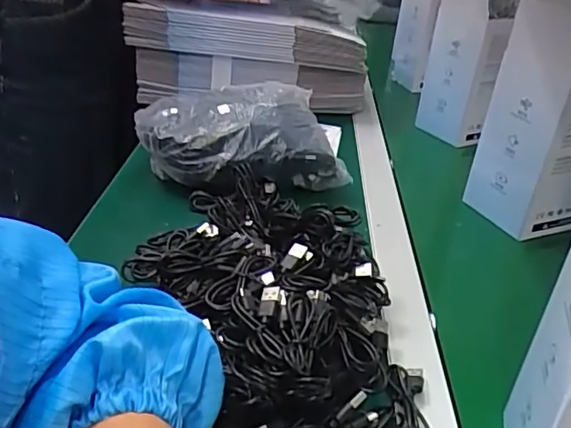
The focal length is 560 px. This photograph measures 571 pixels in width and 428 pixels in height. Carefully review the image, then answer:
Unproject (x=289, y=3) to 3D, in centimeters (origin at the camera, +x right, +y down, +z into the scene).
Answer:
(0.7, -38.7, 103.0)

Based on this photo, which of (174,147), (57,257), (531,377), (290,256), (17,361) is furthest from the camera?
(174,147)

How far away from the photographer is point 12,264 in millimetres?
262

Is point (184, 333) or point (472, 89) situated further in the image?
point (472, 89)

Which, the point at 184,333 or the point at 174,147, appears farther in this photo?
the point at 174,147

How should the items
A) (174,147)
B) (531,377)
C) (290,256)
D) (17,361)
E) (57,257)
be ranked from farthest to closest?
(174,147), (290,256), (531,377), (57,257), (17,361)

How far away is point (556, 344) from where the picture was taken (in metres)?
0.321

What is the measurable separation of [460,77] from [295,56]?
246mm

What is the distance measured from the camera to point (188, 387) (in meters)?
0.305

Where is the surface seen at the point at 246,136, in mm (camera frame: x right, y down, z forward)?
(-44, -86, 622)

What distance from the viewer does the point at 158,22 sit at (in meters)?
0.814

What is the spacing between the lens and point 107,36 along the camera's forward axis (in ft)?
2.744

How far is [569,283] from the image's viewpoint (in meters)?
0.318

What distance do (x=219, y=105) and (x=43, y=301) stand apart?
0.416 metres

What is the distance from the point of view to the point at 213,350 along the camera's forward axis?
32.2cm

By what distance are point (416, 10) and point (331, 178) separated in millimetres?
559

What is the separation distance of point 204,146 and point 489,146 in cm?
32.4

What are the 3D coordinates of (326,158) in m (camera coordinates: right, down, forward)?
(0.046, -0.063, 0.639)

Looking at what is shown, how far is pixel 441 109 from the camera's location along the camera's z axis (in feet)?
2.841

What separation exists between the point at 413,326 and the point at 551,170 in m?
0.252

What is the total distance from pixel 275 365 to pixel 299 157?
33.0 cm

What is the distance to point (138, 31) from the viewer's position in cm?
81.4

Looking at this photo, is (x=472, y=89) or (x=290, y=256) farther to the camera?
(x=472, y=89)
